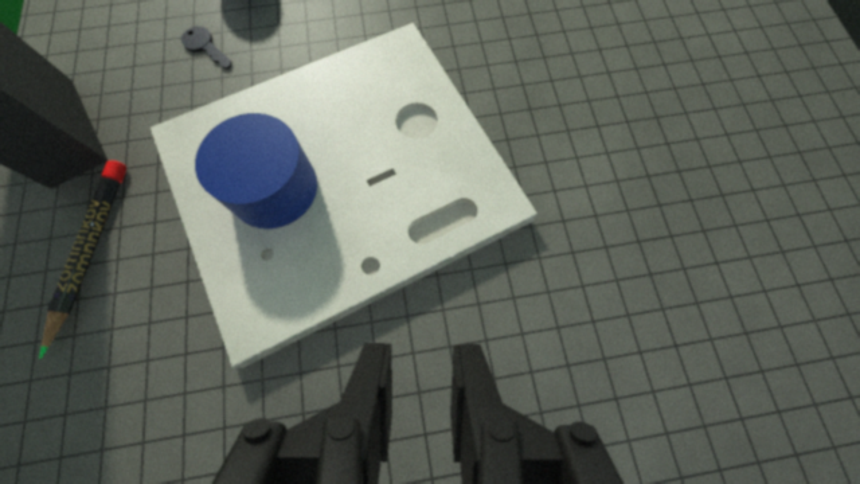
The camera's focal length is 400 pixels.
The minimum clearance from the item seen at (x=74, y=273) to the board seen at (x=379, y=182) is 2.2 cm.
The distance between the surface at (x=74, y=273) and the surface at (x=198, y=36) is 16.5 cm.
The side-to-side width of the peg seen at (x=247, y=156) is 4.8 cm.
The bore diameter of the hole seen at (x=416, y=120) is 2.5 cm.
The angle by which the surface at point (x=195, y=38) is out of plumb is 88 deg.
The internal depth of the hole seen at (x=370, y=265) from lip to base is 0.5 cm.
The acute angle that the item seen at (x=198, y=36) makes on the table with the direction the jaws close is 51 deg.
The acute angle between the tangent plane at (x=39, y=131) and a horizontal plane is 90 deg.
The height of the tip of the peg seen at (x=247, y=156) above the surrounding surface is 3.3 cm.
